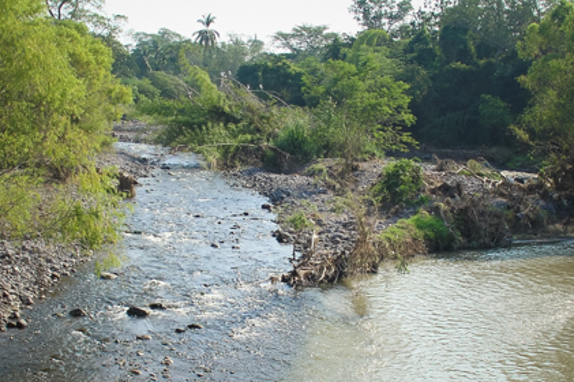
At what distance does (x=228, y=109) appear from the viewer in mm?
37753

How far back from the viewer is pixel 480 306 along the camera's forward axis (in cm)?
1529

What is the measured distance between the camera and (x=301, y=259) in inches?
665

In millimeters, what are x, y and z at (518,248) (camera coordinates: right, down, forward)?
(7683, 1956, 21859)

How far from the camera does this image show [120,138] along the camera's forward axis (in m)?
53.6

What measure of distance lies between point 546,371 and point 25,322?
988 cm

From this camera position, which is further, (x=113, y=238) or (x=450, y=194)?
(x=450, y=194)

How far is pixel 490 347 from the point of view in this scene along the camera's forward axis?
12.7m

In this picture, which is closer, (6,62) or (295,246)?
(6,62)

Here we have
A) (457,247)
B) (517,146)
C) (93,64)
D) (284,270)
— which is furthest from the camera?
(517,146)

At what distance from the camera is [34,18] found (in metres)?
12.8

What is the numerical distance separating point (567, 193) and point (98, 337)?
20059mm

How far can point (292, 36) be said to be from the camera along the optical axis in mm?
81297

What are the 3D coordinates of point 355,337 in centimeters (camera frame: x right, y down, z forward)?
(139, 301, 1317)

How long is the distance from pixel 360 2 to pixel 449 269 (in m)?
61.9

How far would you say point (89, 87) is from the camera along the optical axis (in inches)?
1059

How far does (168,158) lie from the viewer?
43560mm

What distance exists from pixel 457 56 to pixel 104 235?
150ft

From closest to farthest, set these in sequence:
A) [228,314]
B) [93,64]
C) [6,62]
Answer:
[6,62], [228,314], [93,64]

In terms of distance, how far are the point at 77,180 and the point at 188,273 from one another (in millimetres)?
5048

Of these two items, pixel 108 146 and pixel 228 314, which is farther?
pixel 108 146

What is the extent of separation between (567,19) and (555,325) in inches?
623

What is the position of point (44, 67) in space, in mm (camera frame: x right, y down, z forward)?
(-4403, -2220, 11842)
